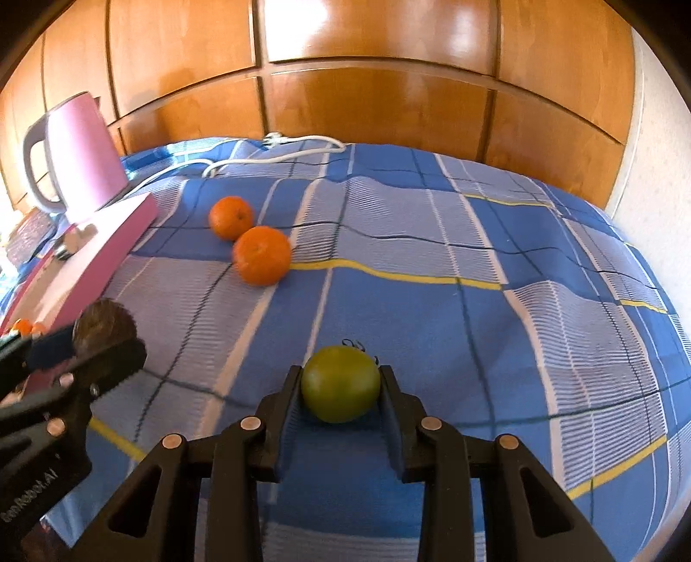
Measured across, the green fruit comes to 3.2 cm.
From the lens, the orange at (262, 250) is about 16.1 cm away.
